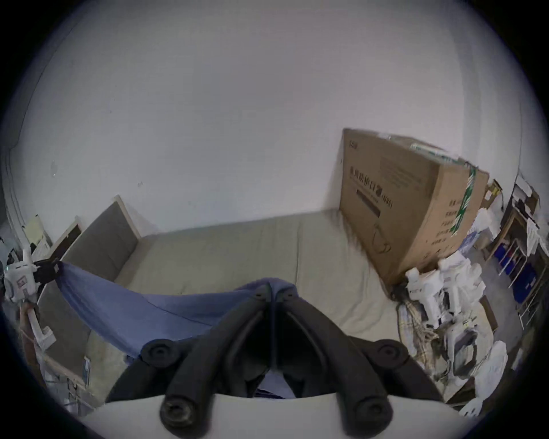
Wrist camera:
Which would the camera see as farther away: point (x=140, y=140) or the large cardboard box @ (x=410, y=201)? Point (x=140, y=140).
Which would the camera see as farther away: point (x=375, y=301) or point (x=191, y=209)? Point (x=191, y=209).
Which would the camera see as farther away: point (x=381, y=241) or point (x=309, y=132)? Point (x=309, y=132).
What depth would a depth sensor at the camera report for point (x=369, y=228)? Approximately 67.0 cm.
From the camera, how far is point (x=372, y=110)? Approximately 66.1 cm.
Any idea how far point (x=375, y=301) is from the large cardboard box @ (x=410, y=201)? Approximately 37.7 cm.
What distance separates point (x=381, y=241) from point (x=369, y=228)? Approximately 10.1 cm.
